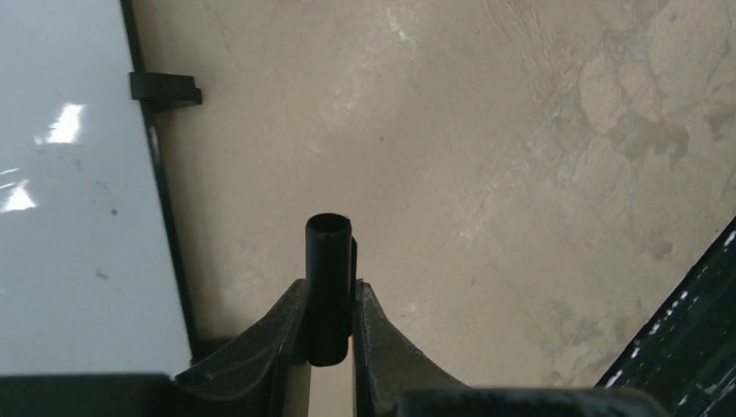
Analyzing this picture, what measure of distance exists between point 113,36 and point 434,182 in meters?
0.182

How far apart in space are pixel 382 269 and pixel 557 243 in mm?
108

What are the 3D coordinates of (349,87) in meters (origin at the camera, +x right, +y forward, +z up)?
(-0.011, 0.252, 0.069)

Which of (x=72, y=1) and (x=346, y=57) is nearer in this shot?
(x=72, y=1)

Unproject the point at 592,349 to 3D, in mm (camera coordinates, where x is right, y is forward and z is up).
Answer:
(143, 284, -90)

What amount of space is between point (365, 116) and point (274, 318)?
0.560 feet

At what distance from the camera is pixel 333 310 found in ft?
0.365

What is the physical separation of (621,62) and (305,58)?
7.12 inches

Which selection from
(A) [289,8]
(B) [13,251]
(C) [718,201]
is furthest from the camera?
(C) [718,201]

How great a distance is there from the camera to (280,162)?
257 millimetres

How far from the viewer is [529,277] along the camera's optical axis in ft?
0.901

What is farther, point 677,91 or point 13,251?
point 677,91

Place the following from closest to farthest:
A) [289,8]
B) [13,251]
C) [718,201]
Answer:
[13,251]
[289,8]
[718,201]

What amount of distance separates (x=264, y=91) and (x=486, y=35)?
0.423ft

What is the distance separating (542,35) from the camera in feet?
0.833

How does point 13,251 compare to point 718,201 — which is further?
point 718,201

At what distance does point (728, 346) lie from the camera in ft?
0.928

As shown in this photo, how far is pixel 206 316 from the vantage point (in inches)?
10.55

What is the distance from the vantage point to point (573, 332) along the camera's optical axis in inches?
11.09

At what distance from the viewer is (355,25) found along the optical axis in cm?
24.8

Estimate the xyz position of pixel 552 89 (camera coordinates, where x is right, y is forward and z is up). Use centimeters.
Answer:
(10.6, 25.9, 6.9)

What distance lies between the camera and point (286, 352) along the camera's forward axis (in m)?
0.086

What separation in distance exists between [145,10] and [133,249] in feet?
0.429
